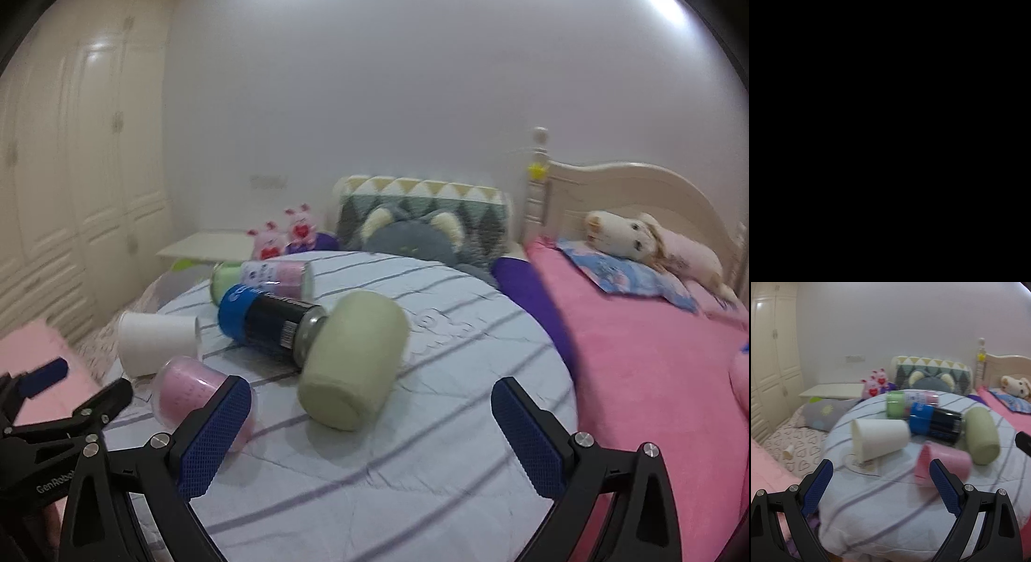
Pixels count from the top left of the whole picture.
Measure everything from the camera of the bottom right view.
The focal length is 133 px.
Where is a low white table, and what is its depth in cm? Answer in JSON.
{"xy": [833, 390], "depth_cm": 137.2}
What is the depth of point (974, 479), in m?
0.167
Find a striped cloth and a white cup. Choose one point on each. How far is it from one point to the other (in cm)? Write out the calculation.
Striped cloth: at (894, 499), depth ≈ 15.8 cm
White cup: at (879, 439), depth ≈ 19.4 cm
Gap in the image plane ≈ 8.2 cm
Depth gap = 19.4 − 15.8 = 3.6 cm
Total distance = √(gap in the image plane² + depth gap²) = √(8.2² + 3.6²) = 9.0 cm
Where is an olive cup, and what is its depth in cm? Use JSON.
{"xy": [981, 435], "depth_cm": 18.3}
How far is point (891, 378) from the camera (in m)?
1.129
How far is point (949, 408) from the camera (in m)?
0.377
